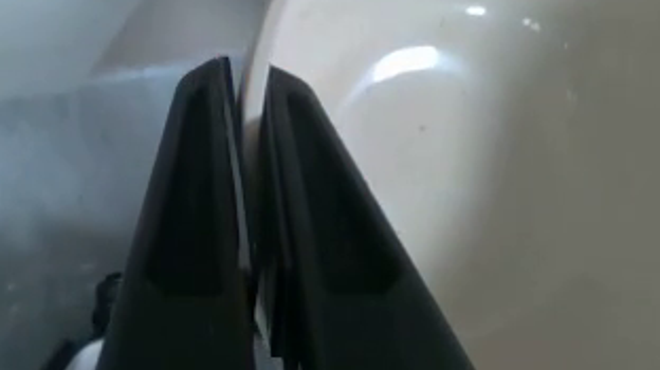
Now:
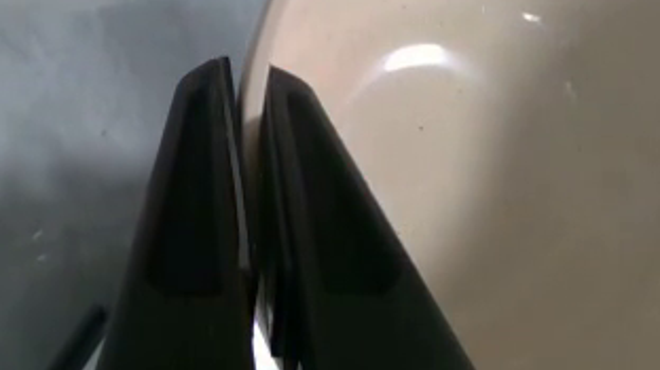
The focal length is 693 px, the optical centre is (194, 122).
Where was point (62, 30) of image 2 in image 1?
[45, 108]
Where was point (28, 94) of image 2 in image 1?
[15, 162]
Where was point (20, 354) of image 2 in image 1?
out of view
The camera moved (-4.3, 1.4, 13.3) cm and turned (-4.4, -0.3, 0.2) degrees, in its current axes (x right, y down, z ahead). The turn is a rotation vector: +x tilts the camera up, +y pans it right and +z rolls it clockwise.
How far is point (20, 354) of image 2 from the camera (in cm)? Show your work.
Match in image 1: out of view, so can't triangulate
Depth ≈ 71.8 cm
